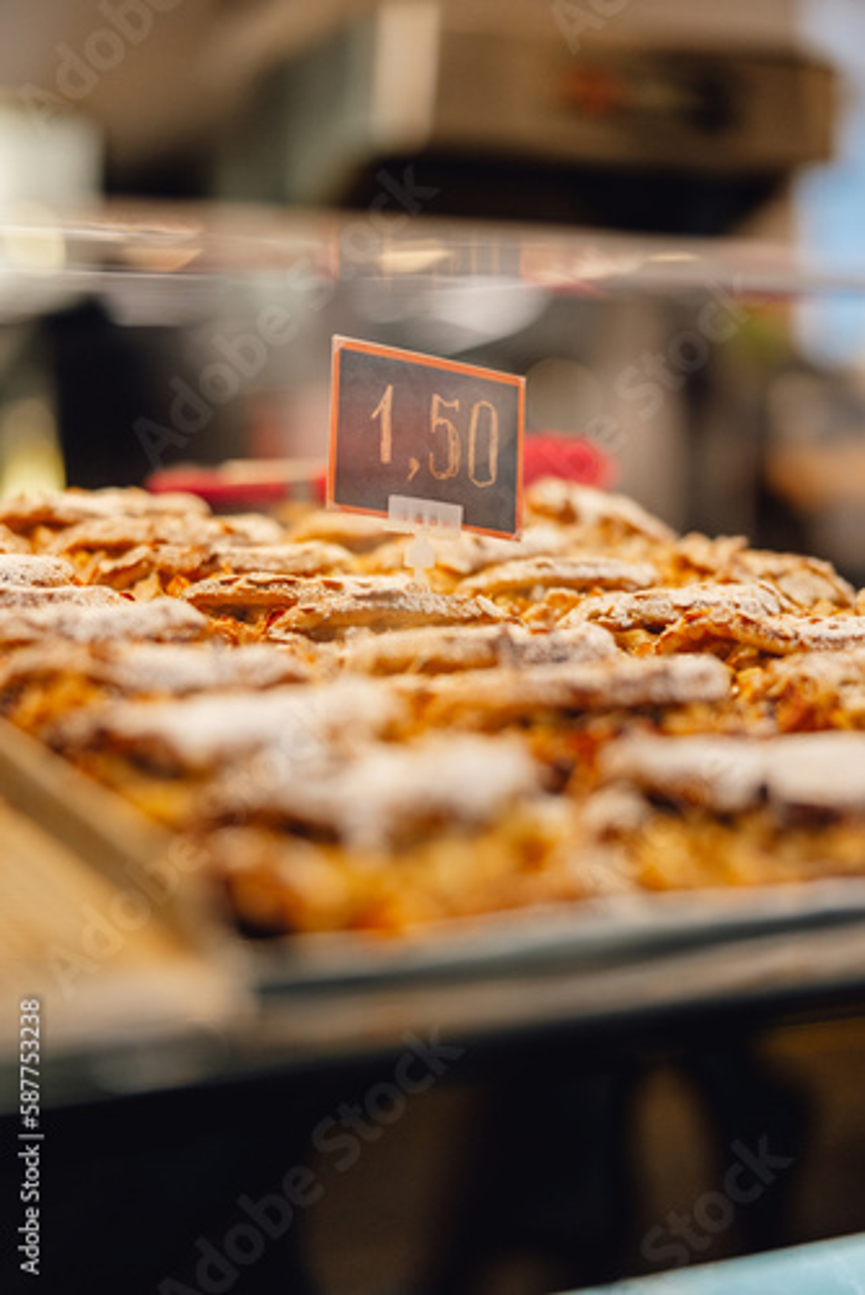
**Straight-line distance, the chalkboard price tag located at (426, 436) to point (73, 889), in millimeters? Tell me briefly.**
Best guess: 269 mm.

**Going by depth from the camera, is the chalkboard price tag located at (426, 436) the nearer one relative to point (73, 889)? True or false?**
False

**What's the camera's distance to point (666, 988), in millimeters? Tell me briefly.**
Maybe 544 mm.

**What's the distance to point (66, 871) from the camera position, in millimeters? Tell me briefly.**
About 568 mm.

